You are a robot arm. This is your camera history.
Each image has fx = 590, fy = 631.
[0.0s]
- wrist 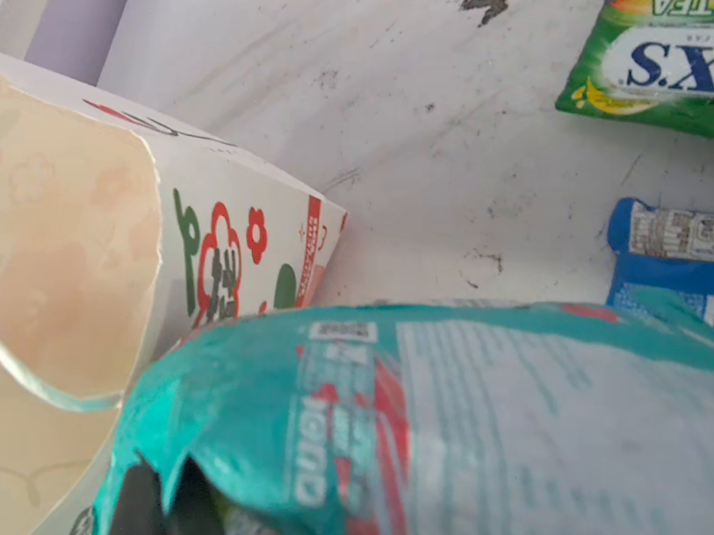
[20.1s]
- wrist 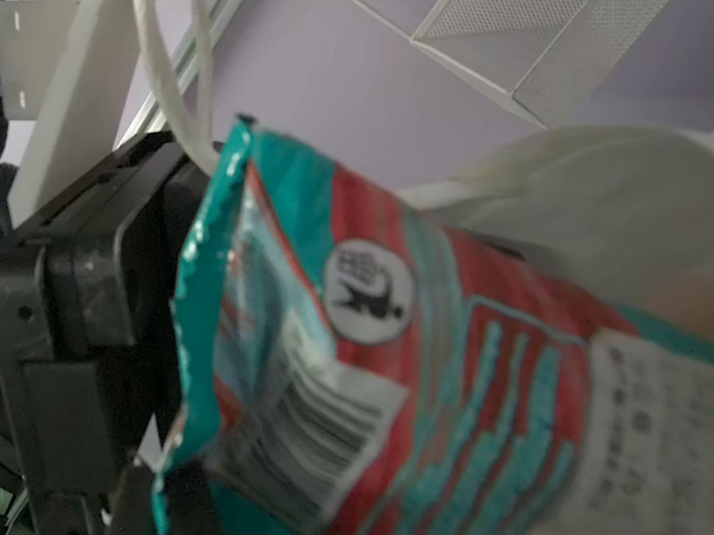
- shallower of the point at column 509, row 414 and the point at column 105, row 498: the point at column 509, row 414
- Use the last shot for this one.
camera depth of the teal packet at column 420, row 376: 9.0 cm
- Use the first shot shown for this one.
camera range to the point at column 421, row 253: 39.3 cm
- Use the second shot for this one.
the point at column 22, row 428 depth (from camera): 10.8 cm
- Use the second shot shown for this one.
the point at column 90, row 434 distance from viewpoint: 10.9 cm
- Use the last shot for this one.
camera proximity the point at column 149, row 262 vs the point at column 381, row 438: the point at column 381, row 438
